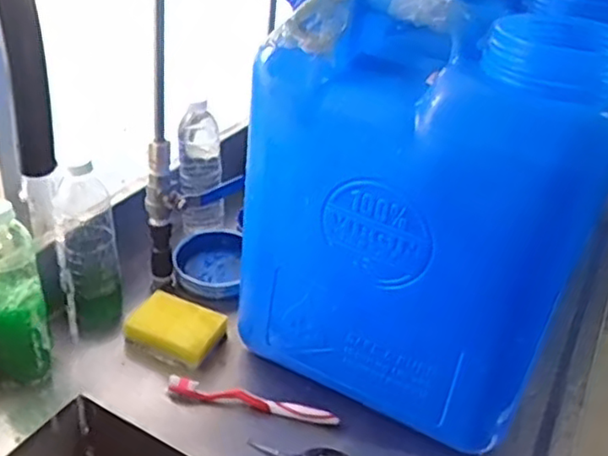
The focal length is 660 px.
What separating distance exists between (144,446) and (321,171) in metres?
0.34

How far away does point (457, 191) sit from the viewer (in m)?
0.53

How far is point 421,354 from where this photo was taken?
0.62 metres

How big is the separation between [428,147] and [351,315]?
196 millimetres

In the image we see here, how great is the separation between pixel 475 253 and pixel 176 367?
0.38 metres

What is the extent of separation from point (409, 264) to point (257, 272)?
0.19m

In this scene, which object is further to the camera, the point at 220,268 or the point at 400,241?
the point at 220,268

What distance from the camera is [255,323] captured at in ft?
2.42

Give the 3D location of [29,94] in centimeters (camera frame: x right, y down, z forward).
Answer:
(-13.9, -6.8, 33.0)

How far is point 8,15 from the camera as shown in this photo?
30.8 cm

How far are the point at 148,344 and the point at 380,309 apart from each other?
0.29 m

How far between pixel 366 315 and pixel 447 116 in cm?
21.4

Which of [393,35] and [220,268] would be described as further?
[220,268]

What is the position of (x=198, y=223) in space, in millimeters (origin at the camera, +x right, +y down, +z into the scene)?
(-160, -7, 997)

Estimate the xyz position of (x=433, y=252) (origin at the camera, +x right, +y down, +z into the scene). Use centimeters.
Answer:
(11.1, 2.0, 56.4)

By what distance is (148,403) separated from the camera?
0.71m

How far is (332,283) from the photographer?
636 mm

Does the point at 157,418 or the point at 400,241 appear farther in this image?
the point at 157,418

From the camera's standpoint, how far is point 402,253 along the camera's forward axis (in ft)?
1.89

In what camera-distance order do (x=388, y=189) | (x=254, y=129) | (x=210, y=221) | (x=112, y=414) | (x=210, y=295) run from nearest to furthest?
(x=388, y=189) < (x=254, y=129) < (x=112, y=414) < (x=210, y=295) < (x=210, y=221)

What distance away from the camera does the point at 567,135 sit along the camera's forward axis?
0.50m

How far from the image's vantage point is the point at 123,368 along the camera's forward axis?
75.6 cm

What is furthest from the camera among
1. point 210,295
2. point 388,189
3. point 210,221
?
point 210,221
